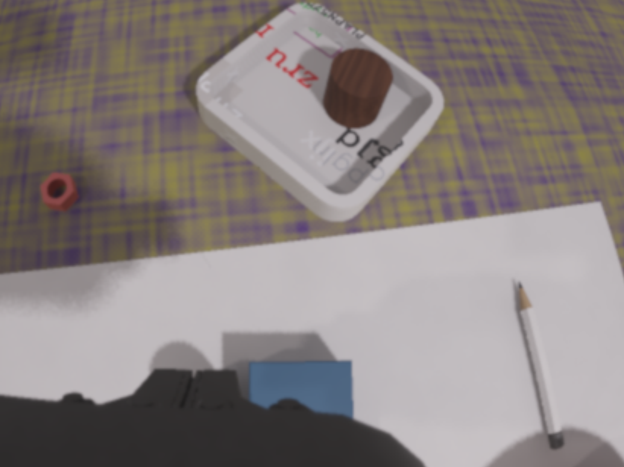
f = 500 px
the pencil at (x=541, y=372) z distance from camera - 8.5 inches
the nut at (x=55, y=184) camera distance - 8.6 inches
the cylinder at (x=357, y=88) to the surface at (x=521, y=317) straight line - 5.4 inches
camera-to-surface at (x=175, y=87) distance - 9.8 inches
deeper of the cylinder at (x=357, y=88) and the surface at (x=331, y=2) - The surface at (x=331, y=2)
